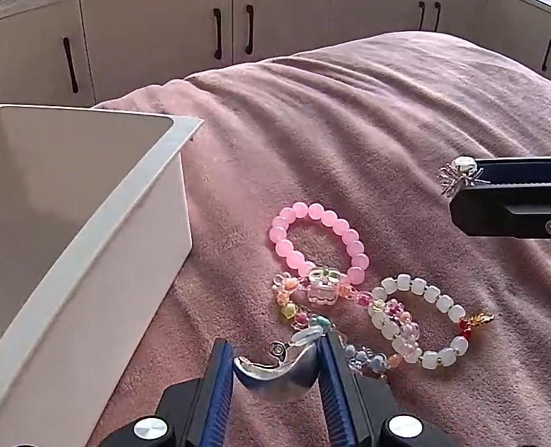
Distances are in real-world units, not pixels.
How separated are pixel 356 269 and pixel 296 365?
16.8 centimetres

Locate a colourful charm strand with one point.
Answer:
(314,295)

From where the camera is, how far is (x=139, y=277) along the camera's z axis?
214mm

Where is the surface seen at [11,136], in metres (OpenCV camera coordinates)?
(-0.195, -0.067, 0.267)

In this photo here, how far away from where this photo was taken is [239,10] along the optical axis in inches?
36.43

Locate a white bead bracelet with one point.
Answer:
(424, 326)

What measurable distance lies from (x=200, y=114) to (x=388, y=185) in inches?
7.93

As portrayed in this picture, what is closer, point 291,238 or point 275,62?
point 291,238

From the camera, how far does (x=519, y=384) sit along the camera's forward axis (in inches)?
8.22

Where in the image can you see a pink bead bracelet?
(321, 243)

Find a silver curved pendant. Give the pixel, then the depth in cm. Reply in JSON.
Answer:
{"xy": [274, 376], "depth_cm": 11.5}

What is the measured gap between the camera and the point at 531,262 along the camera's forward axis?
0.270m

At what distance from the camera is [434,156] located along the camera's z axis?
1.148ft

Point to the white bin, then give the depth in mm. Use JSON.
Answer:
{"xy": [141, 243], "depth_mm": 209}

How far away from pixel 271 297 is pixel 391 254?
0.295 ft

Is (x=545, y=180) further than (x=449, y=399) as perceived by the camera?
No

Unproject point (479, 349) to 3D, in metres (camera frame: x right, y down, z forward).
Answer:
(0.123, 0.074, 0.227)

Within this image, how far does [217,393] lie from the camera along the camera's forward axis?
0.304ft

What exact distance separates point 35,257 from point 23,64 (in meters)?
0.680

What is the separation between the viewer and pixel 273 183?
339 mm

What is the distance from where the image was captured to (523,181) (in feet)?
0.466

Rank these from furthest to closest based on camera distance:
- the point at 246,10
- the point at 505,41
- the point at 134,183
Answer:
the point at 505,41 > the point at 246,10 > the point at 134,183
